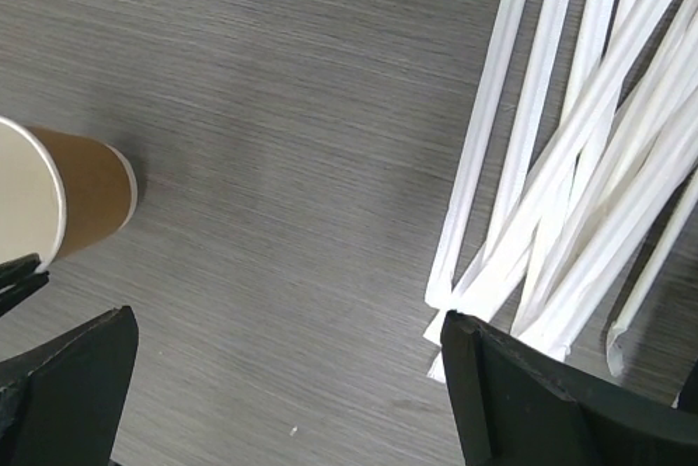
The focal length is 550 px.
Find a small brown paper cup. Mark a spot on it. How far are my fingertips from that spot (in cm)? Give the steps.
Where the fingertips would meet: pixel (289, 325), depth ≈ 14.9 cm
Small brown paper cup: pixel (9, 190), depth ≈ 29.1 cm
Forward = object depth - fingertip depth = 29.1 - 14.9 = 14.2 cm
Right of the fingertips ≈ -15.2 cm
Down from the fingertips ≈ -5.5 cm
Straight-line distance = √(forward² + right² + down²) = √(14.2² + (-15.2)² + (-5.5)²) = 21.5 cm
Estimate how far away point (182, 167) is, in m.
0.36
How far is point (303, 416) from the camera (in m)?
0.37
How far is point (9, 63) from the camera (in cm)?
39.4
